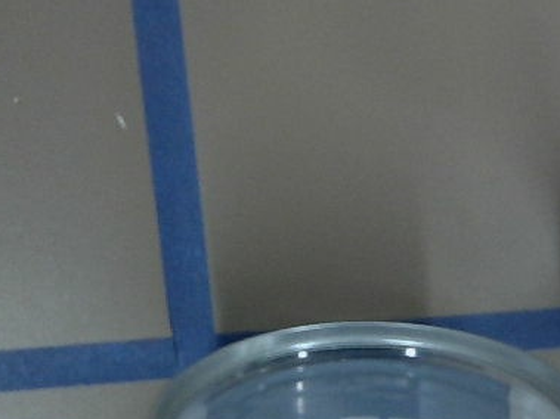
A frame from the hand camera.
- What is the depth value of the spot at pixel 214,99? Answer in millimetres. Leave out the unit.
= 151
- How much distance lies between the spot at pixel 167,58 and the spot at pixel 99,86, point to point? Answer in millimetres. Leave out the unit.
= 16
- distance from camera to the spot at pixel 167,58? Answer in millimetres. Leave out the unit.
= 150
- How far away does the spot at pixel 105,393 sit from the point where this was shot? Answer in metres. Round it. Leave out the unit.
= 0.16
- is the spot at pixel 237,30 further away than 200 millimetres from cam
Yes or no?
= no
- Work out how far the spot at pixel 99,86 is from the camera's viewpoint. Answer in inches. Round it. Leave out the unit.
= 6
